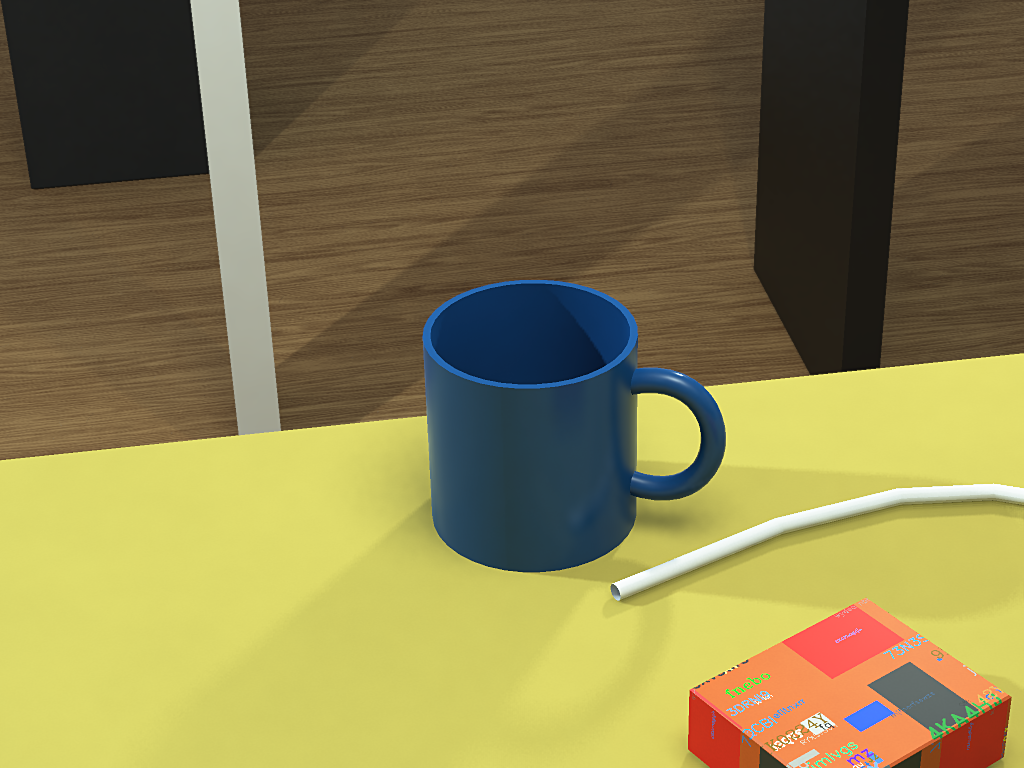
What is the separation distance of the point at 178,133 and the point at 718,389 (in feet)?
6.44

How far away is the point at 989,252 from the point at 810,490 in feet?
5.90

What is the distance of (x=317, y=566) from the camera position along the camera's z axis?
831mm

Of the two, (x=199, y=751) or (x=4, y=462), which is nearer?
(x=199, y=751)

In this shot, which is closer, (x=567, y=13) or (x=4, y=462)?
(x=4, y=462)

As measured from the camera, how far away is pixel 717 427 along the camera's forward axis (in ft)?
2.65

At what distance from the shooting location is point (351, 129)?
2.95 m

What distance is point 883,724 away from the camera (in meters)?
0.70

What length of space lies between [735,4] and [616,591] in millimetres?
2611

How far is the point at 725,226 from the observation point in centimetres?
266.9

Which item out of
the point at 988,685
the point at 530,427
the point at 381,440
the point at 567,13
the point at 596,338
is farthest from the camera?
the point at 567,13

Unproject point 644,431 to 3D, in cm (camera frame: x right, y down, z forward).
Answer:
(5.8, 2.1, 90.9)

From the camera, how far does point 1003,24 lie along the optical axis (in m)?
3.21

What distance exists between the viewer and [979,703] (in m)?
0.71

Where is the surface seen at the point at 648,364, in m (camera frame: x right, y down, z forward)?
(0.156, -0.022, 2.386)

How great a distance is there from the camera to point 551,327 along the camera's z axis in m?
0.86

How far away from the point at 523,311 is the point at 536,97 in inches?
86.77
